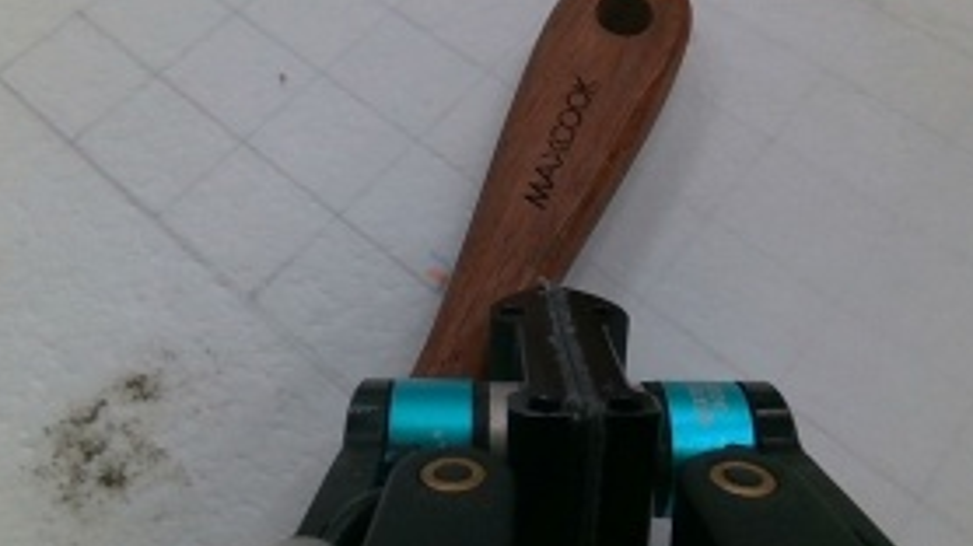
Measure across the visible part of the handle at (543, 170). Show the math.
Physical span ≈ 1.7 cm
Edges: (495, 149), (607, 199)
Span in pixels = √((607 − 495)² + (199 − 149)²) = 123 px
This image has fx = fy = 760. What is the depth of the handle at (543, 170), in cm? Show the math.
Distance = focal length × physical span / span in pixels = 760 × 1.7 / 123 = 10.5 cm
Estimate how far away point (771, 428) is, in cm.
7.8
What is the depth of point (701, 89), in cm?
13.7
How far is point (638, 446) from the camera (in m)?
0.073
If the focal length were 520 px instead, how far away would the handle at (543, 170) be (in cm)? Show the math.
Distance = focal length × physical span / span in pixels = 520 × 1.7 / 123 = 7.2 cm
